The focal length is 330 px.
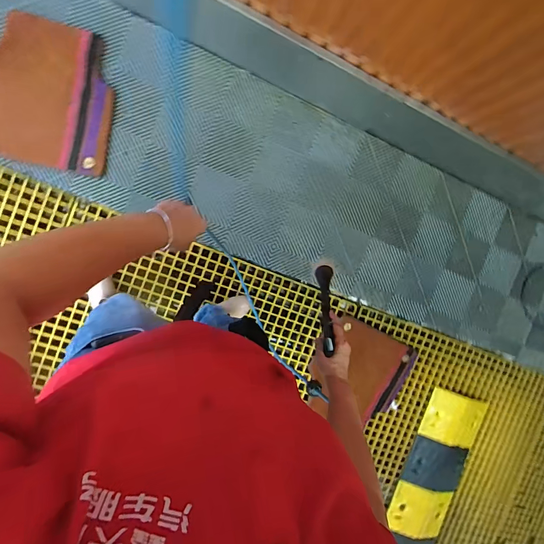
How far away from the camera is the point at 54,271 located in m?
0.348

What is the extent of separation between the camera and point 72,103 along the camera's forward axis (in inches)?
47.07

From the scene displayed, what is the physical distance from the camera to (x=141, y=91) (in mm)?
1232

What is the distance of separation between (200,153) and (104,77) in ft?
1.340

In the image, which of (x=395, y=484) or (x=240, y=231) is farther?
(x=395, y=484)

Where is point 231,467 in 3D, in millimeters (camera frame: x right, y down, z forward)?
(-28, 135, 230)

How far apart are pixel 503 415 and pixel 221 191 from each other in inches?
78.39

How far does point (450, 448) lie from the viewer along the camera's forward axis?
1766 mm

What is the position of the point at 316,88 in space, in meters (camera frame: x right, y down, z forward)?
(0.188, -0.778, 1.415)

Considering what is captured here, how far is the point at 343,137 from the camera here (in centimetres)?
141.4

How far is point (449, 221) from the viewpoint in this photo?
5.250ft

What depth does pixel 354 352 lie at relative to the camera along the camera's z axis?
164.0 centimetres

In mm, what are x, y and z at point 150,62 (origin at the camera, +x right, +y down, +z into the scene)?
(-448, -777, 1234)

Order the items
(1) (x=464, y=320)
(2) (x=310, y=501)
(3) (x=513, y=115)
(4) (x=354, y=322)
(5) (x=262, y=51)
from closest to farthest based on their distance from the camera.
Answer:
(2) (x=310, y=501)
(3) (x=513, y=115)
(5) (x=262, y=51)
(4) (x=354, y=322)
(1) (x=464, y=320)

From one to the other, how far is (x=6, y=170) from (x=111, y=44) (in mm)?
591

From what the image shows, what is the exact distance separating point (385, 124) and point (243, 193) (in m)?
0.668

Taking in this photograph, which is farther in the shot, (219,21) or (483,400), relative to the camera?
(483,400)

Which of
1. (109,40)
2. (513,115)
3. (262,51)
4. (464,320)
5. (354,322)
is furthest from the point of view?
(464,320)

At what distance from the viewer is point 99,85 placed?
1.202 m

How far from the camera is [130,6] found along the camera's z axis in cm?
121.4

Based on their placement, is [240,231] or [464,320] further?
[464,320]

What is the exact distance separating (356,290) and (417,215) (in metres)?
0.457

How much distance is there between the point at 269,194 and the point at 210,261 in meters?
0.906
